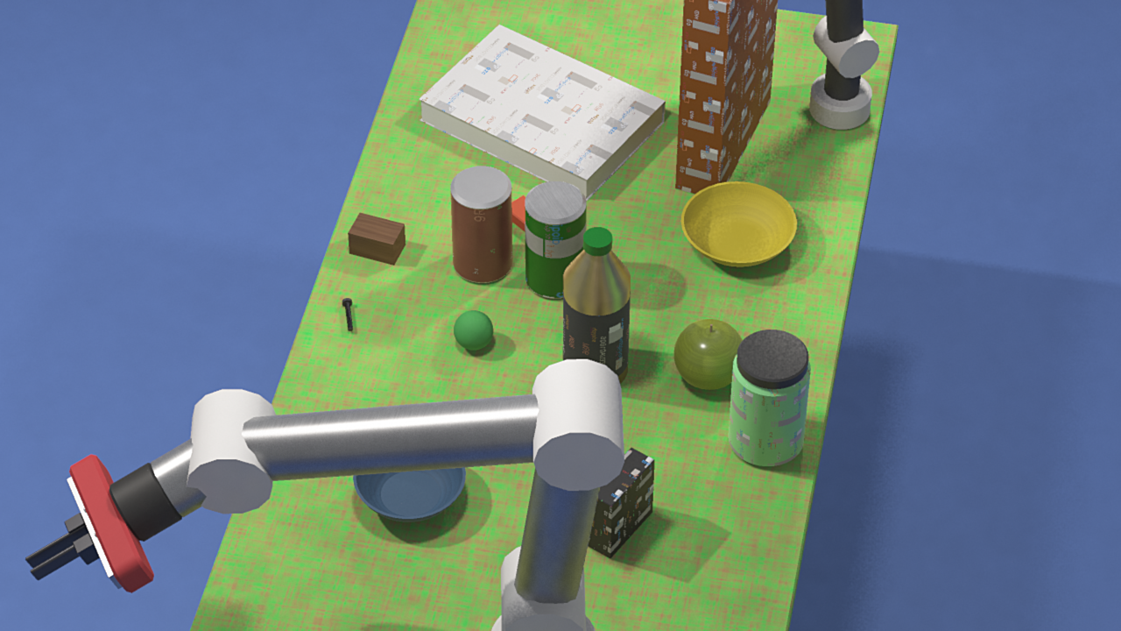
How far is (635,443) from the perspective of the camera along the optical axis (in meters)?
3.041

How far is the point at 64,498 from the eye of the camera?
3840 millimetres

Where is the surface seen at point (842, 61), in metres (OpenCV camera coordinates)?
(0.319, -0.286, 3.291)

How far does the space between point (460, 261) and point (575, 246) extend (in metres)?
0.137

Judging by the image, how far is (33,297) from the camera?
4092 millimetres

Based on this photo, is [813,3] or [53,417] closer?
[53,417]

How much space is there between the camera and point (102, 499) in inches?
107.27

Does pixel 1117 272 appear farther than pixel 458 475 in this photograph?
Yes

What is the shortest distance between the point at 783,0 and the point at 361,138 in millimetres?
717

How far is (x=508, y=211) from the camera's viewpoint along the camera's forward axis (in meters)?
3.140

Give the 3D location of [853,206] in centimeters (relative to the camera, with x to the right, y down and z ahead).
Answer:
(33.0, -12.3, 328.5)

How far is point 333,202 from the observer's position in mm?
4226

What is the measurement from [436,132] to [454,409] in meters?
0.804

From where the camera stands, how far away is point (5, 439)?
3910 mm

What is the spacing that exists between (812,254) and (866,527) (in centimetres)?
68.4

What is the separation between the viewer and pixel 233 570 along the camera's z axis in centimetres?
292.3

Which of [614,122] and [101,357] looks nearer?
[614,122]

